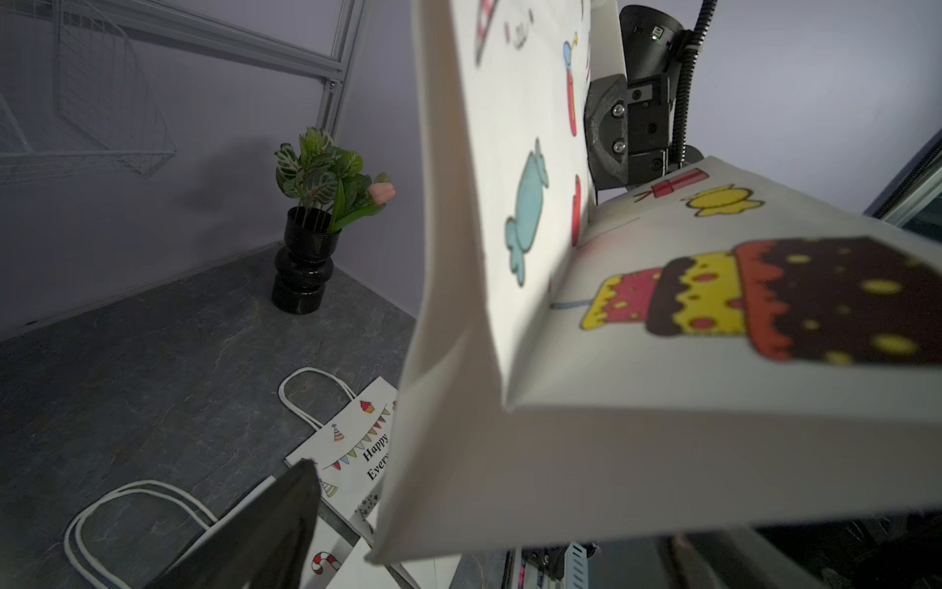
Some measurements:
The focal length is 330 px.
Relative to the camera, the black vase sits at a depth of 608 millimeters.
Along its longest axis, the black vase measures 193 millimeters.
Relative to the camera, the plant sits at a depth of 572 millimeters.
In camera coordinates, the bag at x=348, y=444 has a depth of 506 millimeters.
